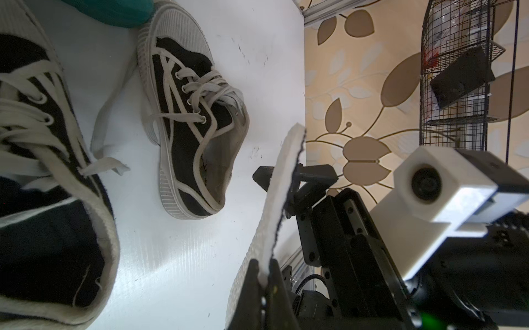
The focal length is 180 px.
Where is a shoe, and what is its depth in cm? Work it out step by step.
Location: (199, 115)
Opposite edges: (147, 117), (242, 95)
Apparent span = sqrt((242 - 147)^2 + (117 - 95)^2) = 98 px
True span: about 10.9 cm
Distance = focal length * true span / apparent span = 180 * 10.9 / 98 = 20.0 cm
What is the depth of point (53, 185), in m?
0.111
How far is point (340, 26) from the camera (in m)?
0.595
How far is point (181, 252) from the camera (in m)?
0.260
